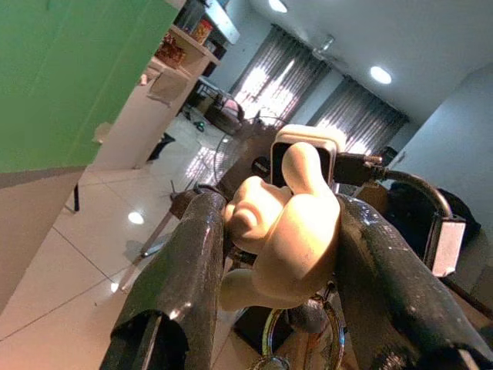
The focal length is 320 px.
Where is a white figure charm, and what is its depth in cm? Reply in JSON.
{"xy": [288, 229], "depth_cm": 8.5}
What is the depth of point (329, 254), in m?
0.084
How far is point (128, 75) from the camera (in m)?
0.532
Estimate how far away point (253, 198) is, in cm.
9.4
